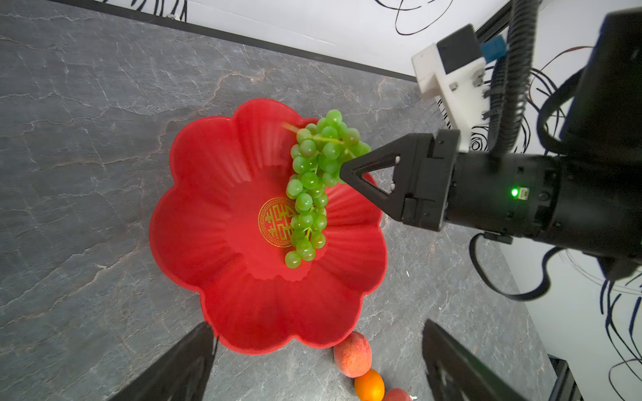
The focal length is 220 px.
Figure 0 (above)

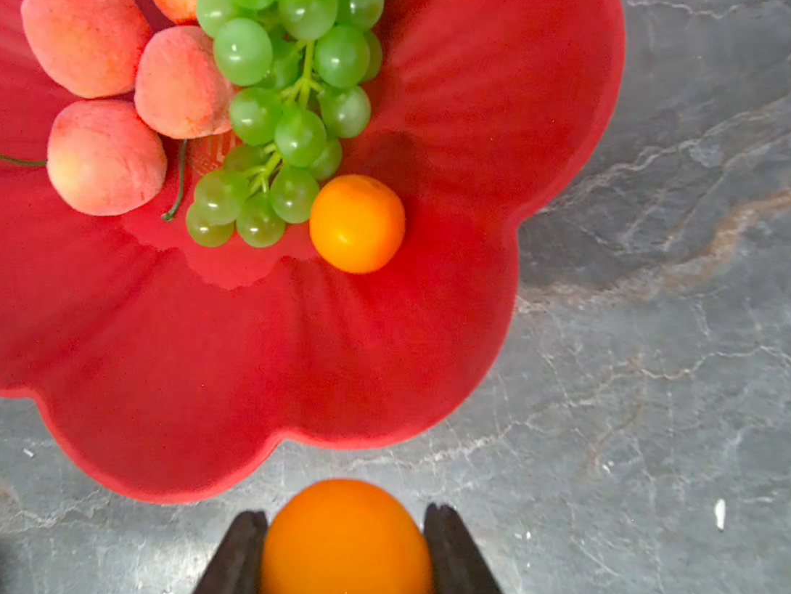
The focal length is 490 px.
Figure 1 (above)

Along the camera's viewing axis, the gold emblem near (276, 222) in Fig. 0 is 11 inches out.
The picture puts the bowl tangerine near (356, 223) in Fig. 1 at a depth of 6 inches.
